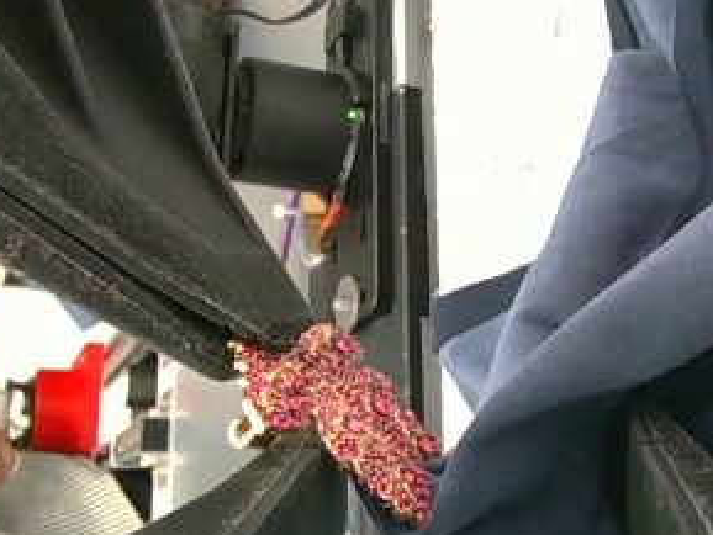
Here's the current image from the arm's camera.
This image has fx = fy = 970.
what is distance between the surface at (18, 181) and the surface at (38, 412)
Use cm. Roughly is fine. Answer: 109 centimeters
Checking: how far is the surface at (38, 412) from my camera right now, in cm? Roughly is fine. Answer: 115 centimeters
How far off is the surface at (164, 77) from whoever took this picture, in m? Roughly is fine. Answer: 0.15 meters
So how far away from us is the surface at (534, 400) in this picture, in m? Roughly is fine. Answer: 0.12 meters
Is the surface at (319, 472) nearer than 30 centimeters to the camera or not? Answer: yes
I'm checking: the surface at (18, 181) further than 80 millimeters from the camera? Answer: yes
